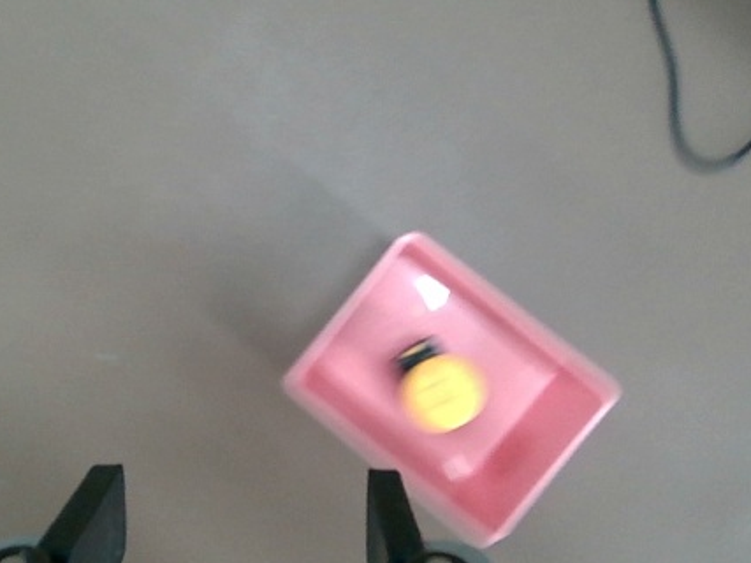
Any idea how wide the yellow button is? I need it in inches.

Roughly 1.6 inches.

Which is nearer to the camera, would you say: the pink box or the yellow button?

The yellow button.

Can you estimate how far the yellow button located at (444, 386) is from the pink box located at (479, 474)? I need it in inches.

Roughly 4.1 inches.

